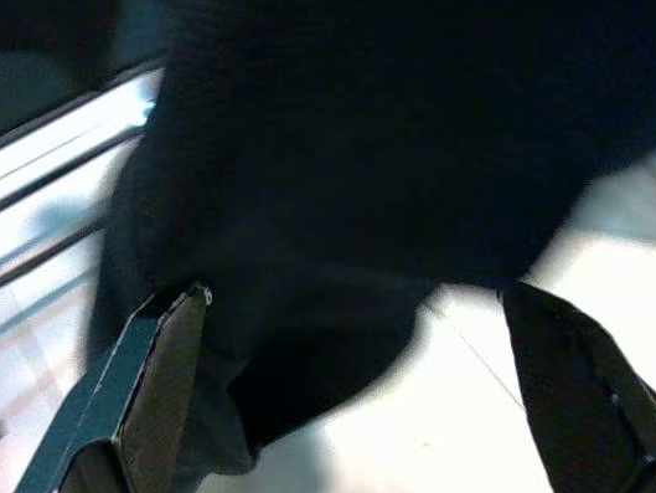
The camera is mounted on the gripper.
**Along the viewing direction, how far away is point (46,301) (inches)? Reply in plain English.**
The z-distance from the camera to point (46,301) is 30.9 in.

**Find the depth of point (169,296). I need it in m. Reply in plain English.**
Point (169,296) has a depth from the camera of 0.092 m.

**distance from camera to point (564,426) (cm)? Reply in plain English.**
The camera sees point (564,426) at a depth of 8.6 cm.

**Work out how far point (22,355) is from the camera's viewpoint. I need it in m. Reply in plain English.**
In this image, the depth of point (22,355) is roughly 0.751 m.

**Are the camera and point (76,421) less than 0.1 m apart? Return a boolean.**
True

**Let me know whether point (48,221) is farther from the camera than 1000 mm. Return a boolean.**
False

